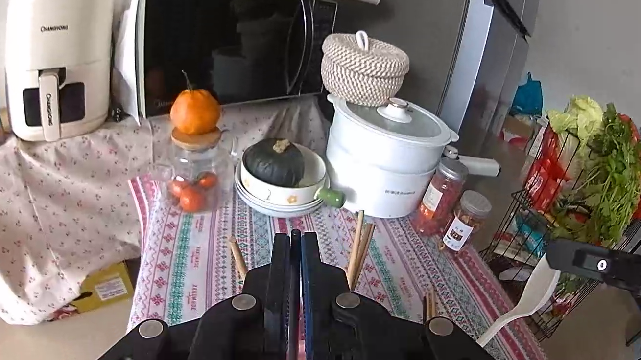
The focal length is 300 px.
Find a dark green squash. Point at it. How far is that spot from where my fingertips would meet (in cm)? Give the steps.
Where the fingertips would meet: at (295, 243), depth ≈ 13.1 cm
Dark green squash: at (273, 160), depth ≈ 50.2 cm
Ahead = object depth - fingertip depth = 50.2 - 13.1 = 37.1 cm
Right of the fingertips ≈ -3.7 cm
Down from the fingertips ≈ -4.3 cm
Distance = √(ahead² + right² + down²) = √(37.1² + (-3.7)² + (-4.3)²) = 37.5 cm
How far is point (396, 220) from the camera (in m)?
0.575
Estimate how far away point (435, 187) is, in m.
0.504
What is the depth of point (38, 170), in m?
0.417
